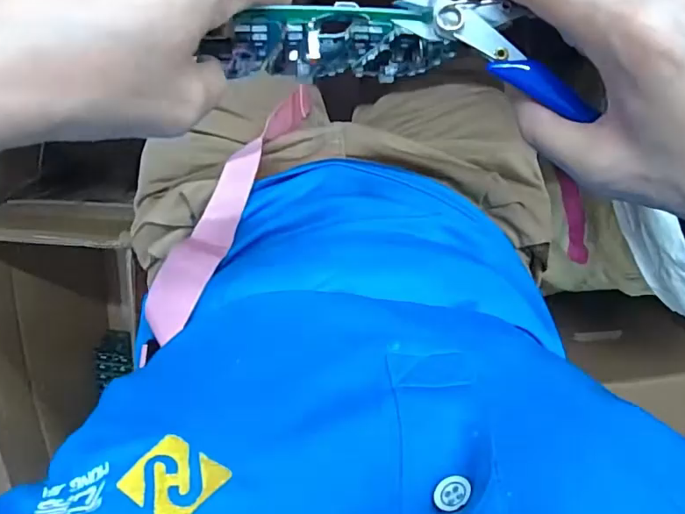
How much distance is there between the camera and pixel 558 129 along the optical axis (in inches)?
7.31

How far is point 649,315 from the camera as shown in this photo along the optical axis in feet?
2.87

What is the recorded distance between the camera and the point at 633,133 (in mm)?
155

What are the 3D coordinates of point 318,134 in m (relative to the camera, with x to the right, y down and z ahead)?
(-0.019, -0.097, 0.423)

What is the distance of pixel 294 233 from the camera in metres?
0.33

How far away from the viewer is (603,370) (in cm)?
79.5

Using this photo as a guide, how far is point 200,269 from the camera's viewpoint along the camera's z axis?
32.7cm

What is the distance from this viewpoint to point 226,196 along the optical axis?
36.9 centimetres

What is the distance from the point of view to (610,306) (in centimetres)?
89.3

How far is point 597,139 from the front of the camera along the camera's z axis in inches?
6.78

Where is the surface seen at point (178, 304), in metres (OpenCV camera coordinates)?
(-0.099, 0.029, 0.316)
